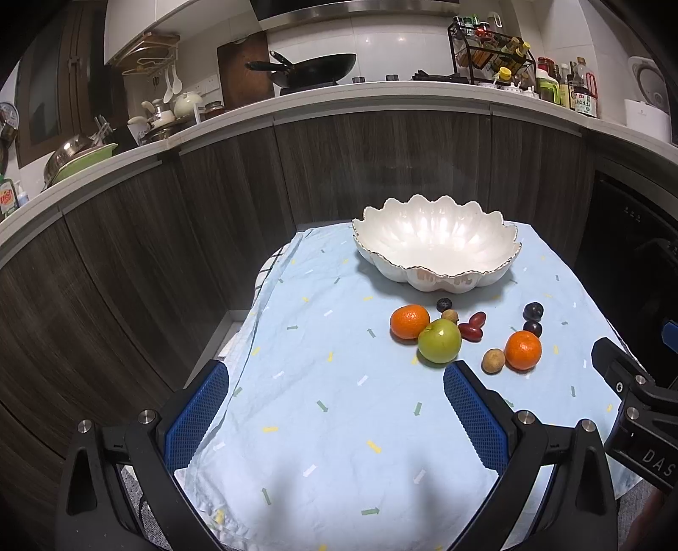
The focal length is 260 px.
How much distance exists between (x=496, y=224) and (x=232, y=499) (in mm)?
547

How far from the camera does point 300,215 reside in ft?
2.466

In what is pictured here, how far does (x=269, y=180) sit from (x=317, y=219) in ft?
0.604

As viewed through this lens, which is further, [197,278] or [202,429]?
[197,278]

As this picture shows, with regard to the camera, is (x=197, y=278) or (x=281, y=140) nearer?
(x=281, y=140)

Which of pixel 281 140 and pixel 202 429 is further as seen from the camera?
pixel 281 140

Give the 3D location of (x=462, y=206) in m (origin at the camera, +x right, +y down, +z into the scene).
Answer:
(0.256, -0.166, 0.469)

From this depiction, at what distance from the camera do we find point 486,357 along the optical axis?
240mm

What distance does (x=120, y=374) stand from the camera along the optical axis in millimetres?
476

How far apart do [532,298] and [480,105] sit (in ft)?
1.719

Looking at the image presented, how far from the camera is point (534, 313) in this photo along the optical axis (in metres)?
0.272

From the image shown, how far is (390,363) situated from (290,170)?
0.597 meters

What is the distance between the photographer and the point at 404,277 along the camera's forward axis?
1.112ft

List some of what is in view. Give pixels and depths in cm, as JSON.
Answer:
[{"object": "light blue cloth", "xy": [339, 403], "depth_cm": 24.4}, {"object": "white scalloped bowl", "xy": [437, 248], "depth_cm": 45.8}, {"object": "green apple", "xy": [440, 340], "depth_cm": 24.8}]

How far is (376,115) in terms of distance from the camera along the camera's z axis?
0.551 metres

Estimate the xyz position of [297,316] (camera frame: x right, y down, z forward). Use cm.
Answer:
(-5.4, 3.9, 35.7)

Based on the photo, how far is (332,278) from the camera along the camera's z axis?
41.9cm

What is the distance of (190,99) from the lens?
0.861 meters
